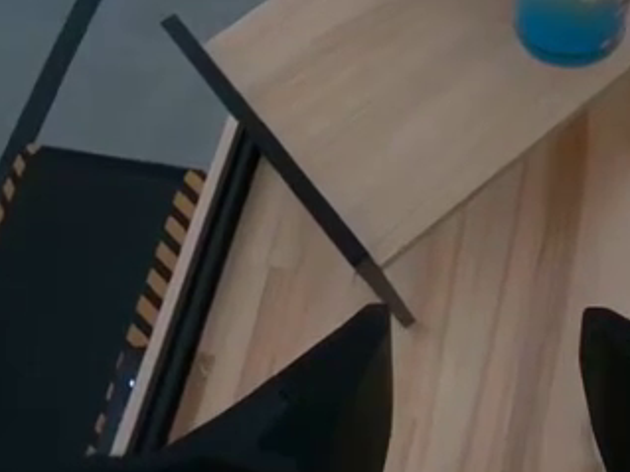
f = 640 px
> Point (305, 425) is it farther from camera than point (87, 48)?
No.
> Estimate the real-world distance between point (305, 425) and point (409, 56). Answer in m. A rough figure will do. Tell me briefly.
I get 0.36 m.
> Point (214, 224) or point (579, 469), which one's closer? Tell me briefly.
Point (579, 469) is closest.
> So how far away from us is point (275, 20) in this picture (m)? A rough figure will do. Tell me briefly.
Maybe 0.43 m.
